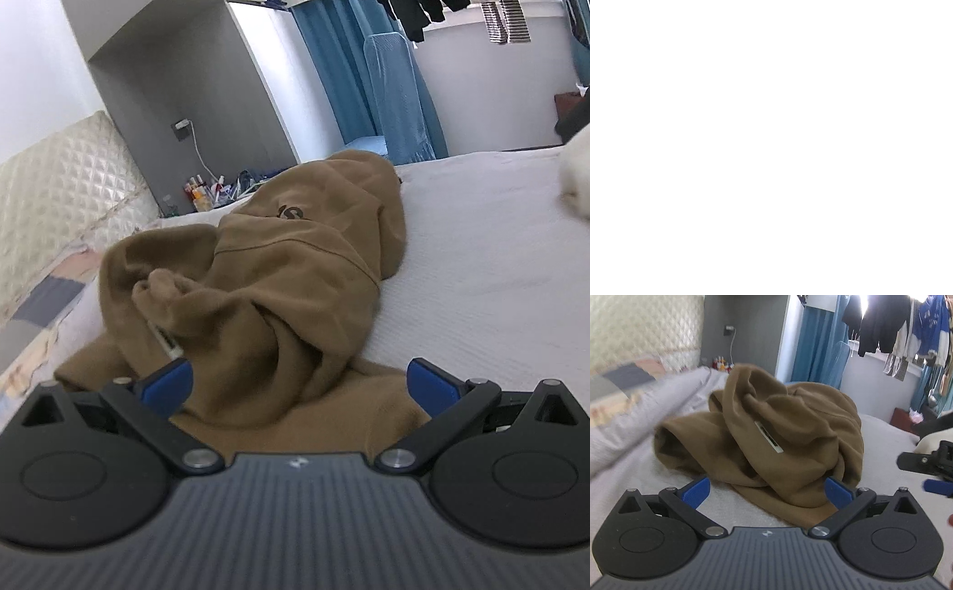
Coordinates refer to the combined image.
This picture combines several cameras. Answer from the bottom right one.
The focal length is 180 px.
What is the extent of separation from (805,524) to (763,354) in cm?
132.2

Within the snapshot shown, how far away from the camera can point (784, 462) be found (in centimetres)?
27.8

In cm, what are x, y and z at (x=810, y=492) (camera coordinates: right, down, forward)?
(6.4, 8.2, 28.2)

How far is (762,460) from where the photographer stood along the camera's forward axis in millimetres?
275

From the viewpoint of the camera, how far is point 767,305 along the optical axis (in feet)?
3.54

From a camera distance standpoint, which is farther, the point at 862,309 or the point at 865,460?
the point at 862,309

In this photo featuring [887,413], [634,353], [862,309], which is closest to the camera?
[634,353]

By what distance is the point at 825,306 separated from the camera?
4.985 feet

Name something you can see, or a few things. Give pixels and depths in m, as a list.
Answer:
- crumpled hoodie (783, 439): 0.293 m

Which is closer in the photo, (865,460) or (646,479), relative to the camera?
(646,479)

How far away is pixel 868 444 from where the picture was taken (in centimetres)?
50.0

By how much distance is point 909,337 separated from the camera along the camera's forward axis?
102.8 centimetres

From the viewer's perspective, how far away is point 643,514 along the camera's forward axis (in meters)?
0.06

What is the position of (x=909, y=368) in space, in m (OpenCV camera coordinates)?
(1.707, -0.893, 1.589)

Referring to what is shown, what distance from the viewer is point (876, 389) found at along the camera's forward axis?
188.9 cm

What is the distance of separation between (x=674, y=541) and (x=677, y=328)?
1044 mm

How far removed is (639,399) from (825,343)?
6.472 ft

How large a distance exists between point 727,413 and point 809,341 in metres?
1.94
